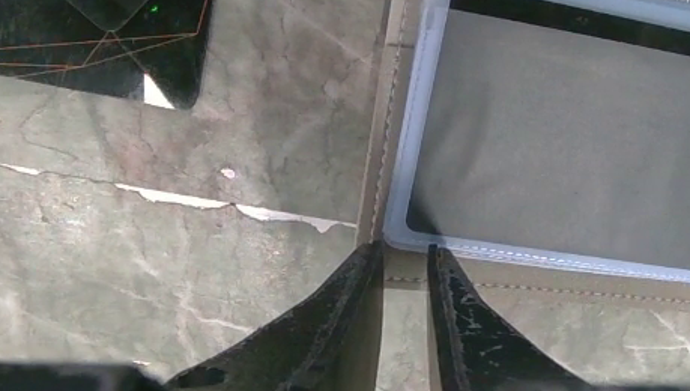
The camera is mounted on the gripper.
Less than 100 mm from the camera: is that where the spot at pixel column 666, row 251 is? No.
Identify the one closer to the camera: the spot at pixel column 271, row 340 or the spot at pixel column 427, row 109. The spot at pixel column 271, row 340.
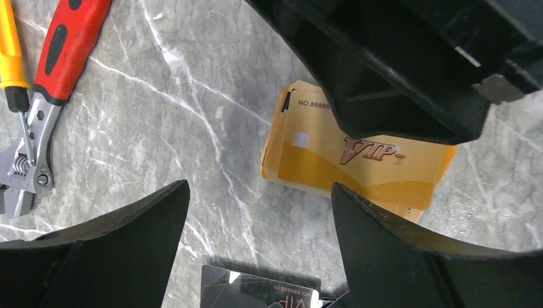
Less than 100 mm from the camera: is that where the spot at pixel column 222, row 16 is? No.
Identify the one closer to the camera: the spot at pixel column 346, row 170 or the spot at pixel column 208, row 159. The spot at pixel column 346, row 170.
